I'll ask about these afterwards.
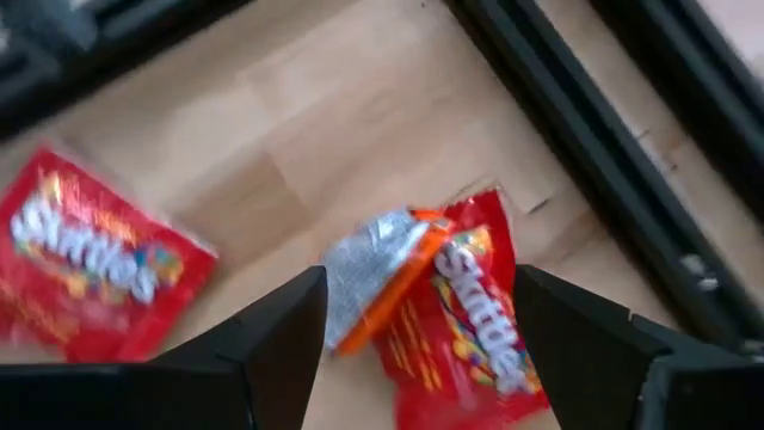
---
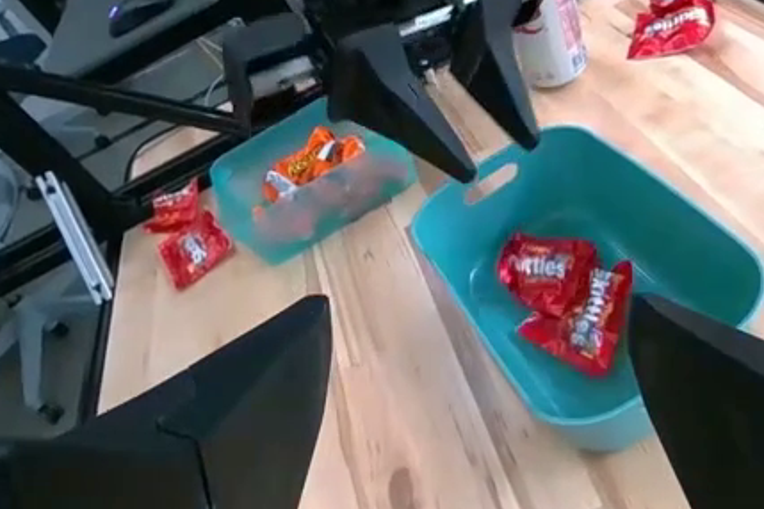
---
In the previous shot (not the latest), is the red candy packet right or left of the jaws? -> Left.
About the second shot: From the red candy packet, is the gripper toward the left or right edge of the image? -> Left.
